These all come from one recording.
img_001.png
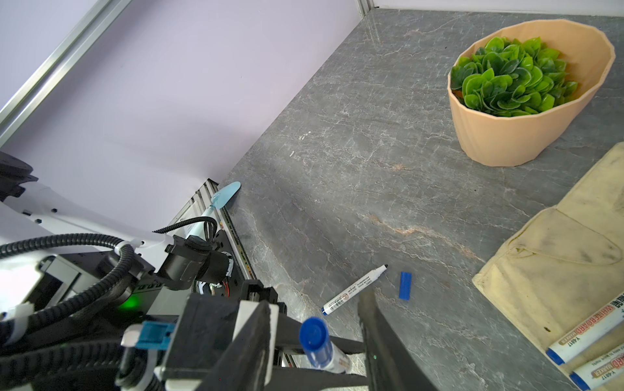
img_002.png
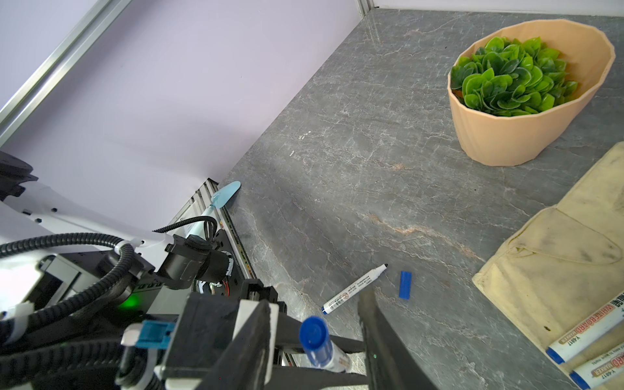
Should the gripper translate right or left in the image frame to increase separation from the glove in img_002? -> left
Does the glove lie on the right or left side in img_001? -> right
